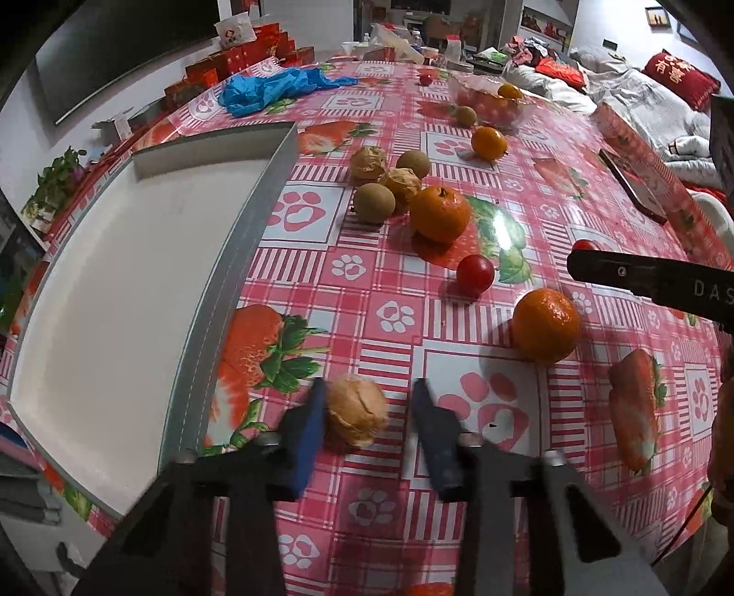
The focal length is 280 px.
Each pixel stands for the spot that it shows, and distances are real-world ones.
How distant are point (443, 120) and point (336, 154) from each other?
0.157m

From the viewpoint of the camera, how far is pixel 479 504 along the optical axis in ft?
0.165

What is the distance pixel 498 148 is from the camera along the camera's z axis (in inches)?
8.25

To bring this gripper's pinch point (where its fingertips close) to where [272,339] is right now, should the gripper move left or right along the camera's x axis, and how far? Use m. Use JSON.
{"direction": "left", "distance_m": 0.050}

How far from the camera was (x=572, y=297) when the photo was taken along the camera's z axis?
6.05 inches

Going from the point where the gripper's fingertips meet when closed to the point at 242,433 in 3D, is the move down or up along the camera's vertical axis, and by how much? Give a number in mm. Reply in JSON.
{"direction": "down", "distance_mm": 21}

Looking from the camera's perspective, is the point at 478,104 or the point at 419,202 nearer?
the point at 419,202

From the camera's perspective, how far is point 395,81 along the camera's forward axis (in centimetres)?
36.5

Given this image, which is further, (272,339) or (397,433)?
(272,339)

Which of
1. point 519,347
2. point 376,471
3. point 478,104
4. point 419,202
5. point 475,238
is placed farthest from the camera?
point 478,104

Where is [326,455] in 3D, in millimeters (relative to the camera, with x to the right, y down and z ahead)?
(-19, 62, 112)

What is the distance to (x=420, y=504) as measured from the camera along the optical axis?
0.101 metres

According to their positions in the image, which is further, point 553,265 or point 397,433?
point 553,265

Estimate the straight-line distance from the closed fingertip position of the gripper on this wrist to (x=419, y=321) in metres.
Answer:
0.042

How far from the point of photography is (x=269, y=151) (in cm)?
21.3

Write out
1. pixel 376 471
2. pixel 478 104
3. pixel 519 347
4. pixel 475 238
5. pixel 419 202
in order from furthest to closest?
pixel 478 104
pixel 475 238
pixel 419 202
pixel 519 347
pixel 376 471

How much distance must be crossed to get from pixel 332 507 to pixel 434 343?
0.091 metres

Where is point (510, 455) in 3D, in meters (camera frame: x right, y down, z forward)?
(0.040, 0.040, 0.066)

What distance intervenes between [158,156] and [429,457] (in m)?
0.346

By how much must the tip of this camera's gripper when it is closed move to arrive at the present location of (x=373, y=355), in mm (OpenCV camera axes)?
(2, -15, 5)

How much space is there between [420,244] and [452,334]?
0.062 m

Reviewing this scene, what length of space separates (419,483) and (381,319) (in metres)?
0.082

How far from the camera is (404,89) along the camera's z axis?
0.341m

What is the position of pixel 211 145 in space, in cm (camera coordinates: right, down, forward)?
(-15.1, -16.2, 20.4)

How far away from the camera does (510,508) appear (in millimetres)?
47

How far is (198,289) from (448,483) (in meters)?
0.162

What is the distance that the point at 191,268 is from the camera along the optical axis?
0.510 ft
